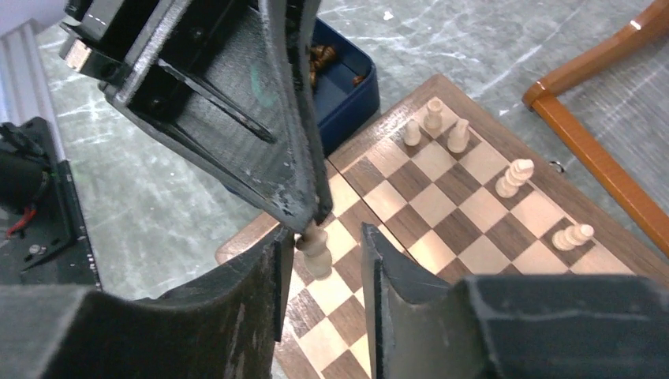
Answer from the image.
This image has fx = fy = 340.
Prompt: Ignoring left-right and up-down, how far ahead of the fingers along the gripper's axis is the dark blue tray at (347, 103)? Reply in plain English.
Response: The approach depth from the fingertips to the dark blue tray at (347, 103) is about 18.6 cm.

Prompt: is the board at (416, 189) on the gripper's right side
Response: yes

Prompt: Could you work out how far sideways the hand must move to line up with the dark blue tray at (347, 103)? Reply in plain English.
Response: The TCP must translate sideways to align with the dark blue tray at (347, 103), by 1.1 cm right.

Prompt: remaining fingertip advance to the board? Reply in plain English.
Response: Projected onto the approach axis, the distance from the fingertips to the board comes to 11.8 cm.

